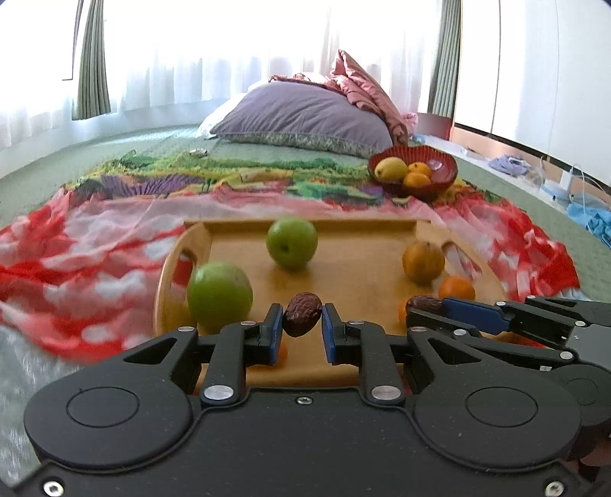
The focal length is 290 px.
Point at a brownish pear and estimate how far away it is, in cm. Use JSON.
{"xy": [423, 263], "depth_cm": 29.9}
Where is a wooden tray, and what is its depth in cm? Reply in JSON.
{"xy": [359, 264], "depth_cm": 34.2}
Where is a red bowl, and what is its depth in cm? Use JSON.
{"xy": [439, 172], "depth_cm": 62.0}
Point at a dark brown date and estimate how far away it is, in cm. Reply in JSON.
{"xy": [302, 314], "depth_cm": 13.7}
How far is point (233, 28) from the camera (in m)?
1.253
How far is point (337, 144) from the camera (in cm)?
91.7
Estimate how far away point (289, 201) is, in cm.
50.4
